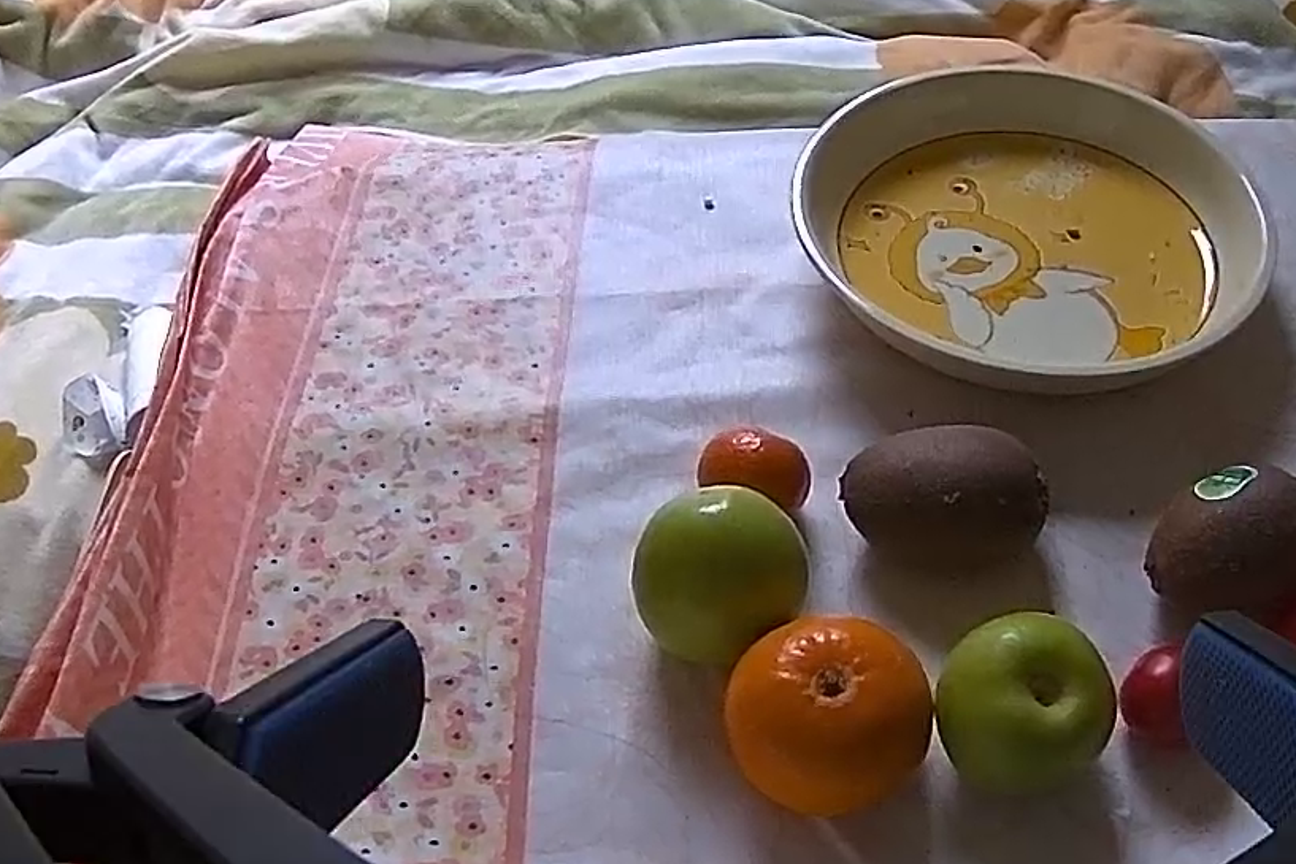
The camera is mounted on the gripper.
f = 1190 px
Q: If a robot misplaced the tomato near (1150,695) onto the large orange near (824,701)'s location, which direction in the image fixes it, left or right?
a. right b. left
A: a.
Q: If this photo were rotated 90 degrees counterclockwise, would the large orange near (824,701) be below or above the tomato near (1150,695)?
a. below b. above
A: a.
